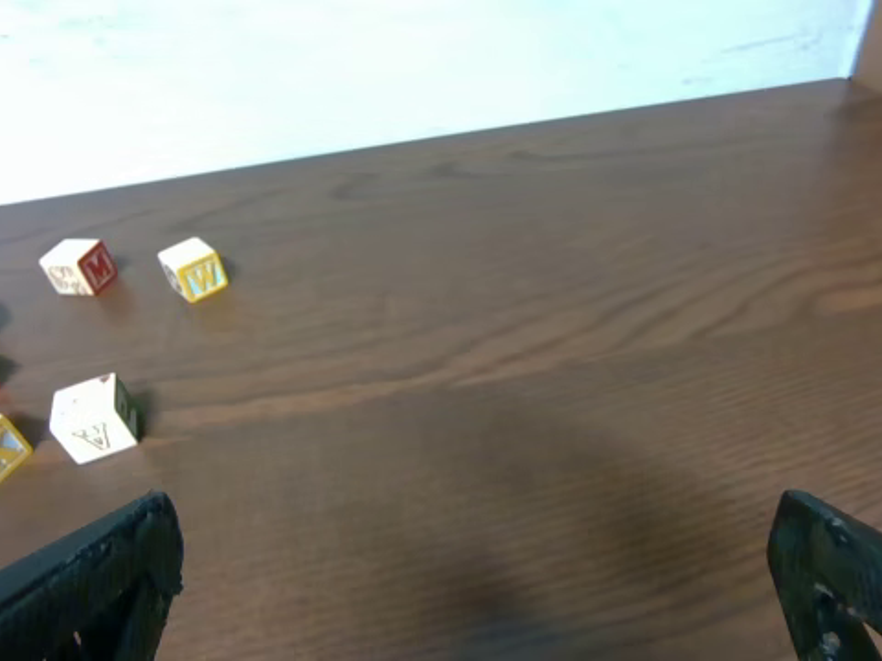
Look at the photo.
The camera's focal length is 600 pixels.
Which border of the frame, right or left, lies nearest the red-faced cube at pixel (x=79, y=268)?
Left
Which direction, right or left, do you sweep the red-faced cube at pixel (x=79, y=268) to get it closer to the gripper, as the camera sees it?
Right
Which side should I shove the block at pixel (x=190, y=259) from, right or left, so it slides out of the frame across the more distant side edge?
Left
